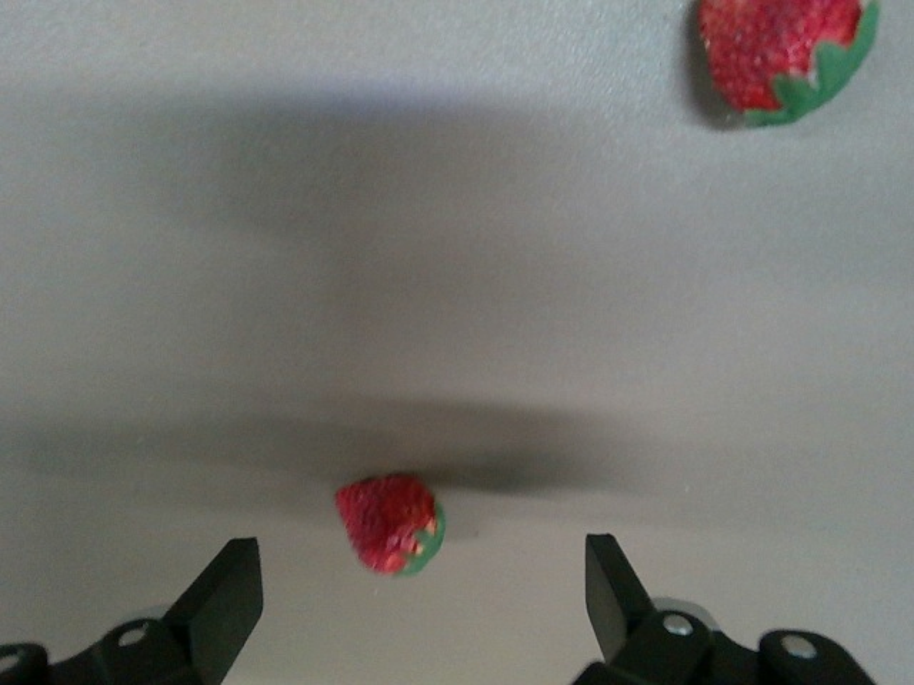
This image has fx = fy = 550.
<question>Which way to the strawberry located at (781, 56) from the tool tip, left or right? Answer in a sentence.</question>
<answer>To reach the strawberry located at (781, 56), the hand has to go right.</answer>
